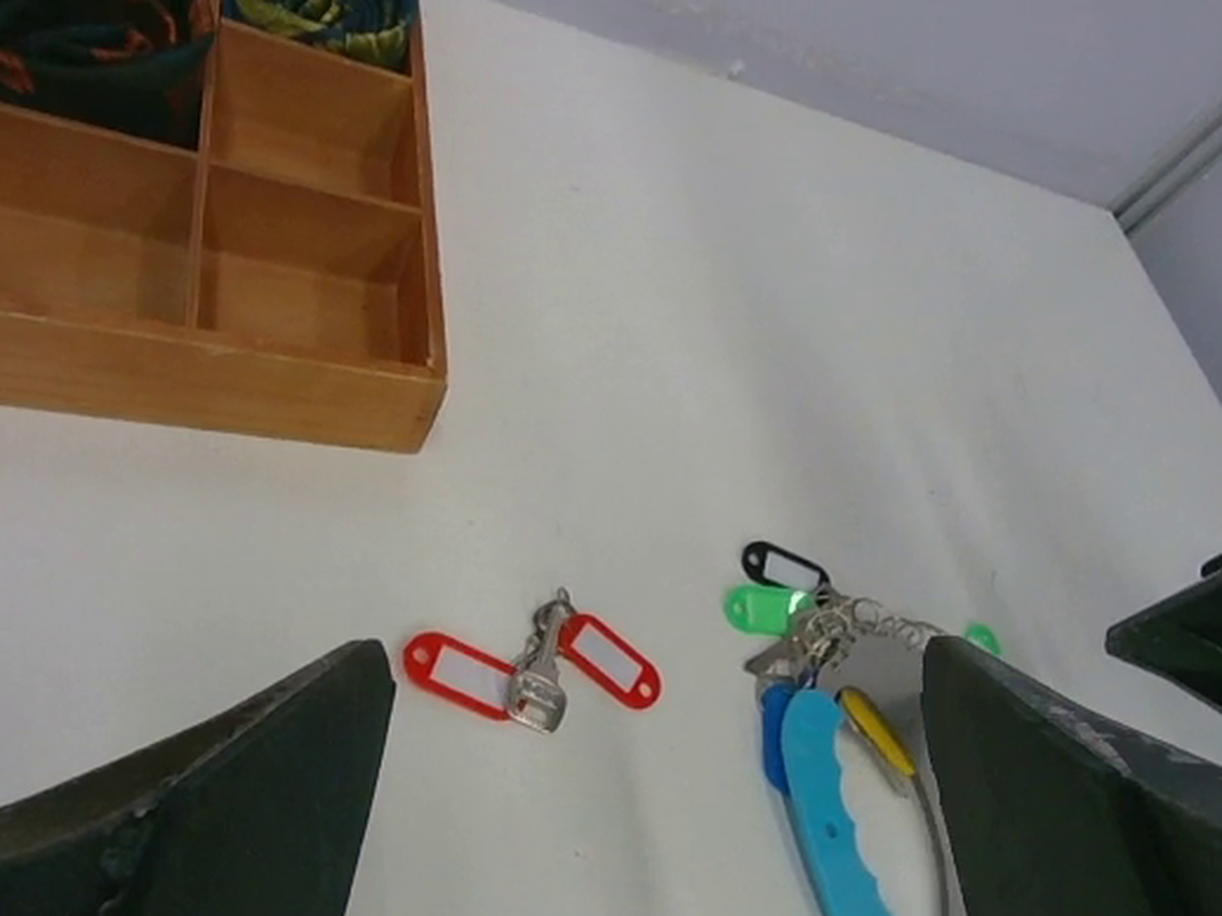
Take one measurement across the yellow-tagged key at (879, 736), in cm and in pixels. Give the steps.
Physical size: about 4.8 cm
Edge pixels: (846, 688), (907, 777)
Size in the image = sqrt((907 - 846)^2 + (777 - 688)^2) = 108 px
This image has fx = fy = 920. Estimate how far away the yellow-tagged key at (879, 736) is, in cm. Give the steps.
Distance = focal length * physical size / size in the image = 920 * 4.8 / 108 = 40.9 cm
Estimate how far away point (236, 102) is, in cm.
40.4
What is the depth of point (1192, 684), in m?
0.34
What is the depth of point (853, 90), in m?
0.70
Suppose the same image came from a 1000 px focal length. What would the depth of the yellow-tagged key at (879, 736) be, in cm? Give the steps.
Distance = focal length * physical size / size in the image = 1000 * 4.8 / 108 = 44.4 cm
